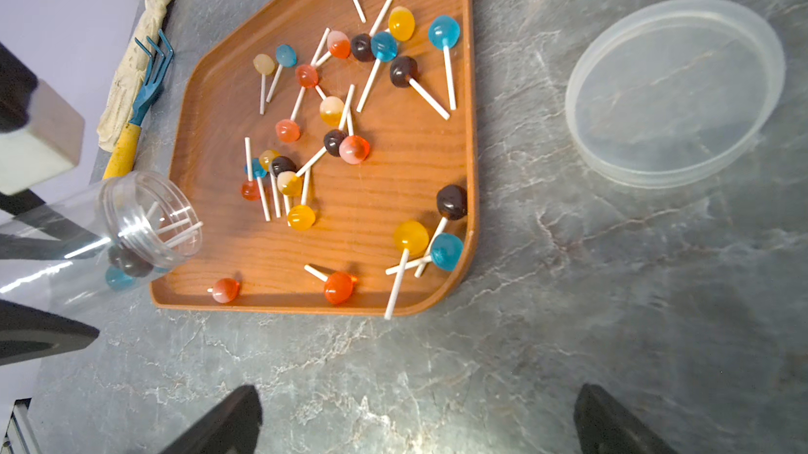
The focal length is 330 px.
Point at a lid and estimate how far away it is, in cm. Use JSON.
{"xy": [673, 90], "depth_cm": 10.9}
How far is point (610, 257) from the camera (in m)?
0.11
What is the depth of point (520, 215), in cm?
13.0
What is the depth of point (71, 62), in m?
0.56
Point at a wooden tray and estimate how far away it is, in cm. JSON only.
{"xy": [362, 199], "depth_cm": 17.6}
